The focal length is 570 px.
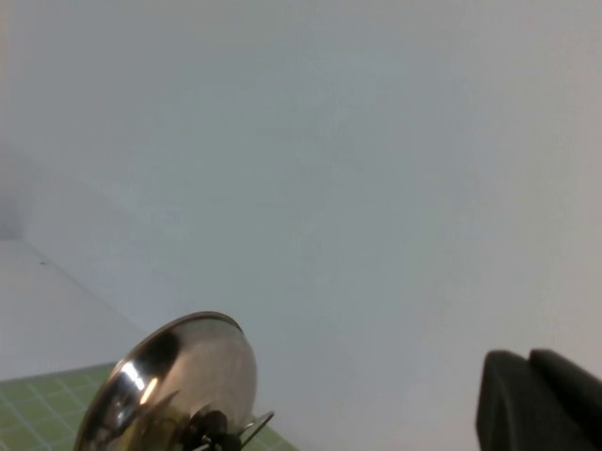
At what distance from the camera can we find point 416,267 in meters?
0.627

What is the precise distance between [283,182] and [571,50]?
0.352 m

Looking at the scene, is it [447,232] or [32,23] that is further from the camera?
[32,23]

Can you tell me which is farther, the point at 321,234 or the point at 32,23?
the point at 32,23

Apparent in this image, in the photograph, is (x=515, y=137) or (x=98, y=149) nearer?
(x=515, y=137)

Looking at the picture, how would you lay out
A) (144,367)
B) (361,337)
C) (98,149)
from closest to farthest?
(144,367), (361,337), (98,149)

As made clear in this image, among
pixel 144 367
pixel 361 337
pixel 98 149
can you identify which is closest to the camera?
pixel 144 367

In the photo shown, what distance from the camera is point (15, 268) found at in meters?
1.006

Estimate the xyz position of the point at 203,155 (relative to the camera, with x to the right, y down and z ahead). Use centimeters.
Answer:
(-13.5, -11.6, 80.5)

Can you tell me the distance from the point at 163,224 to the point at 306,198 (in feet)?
0.908

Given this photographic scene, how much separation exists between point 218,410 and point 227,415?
15mm

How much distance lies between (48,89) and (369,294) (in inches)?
28.15

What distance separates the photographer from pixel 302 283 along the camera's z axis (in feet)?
2.385

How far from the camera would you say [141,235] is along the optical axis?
2.985 ft

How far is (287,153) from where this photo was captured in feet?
2.349

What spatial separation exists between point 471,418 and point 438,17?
41.7cm

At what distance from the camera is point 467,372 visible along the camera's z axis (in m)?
0.605

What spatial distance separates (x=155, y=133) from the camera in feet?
2.820

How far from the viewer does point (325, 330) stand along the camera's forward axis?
713 mm

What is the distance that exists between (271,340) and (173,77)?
401mm

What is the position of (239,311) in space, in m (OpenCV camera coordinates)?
(-0.084, 0.104, 0.802)

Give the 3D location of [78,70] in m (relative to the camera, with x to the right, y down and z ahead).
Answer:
(-0.368, -0.279, 0.959)

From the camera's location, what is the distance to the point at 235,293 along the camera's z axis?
0.801 meters
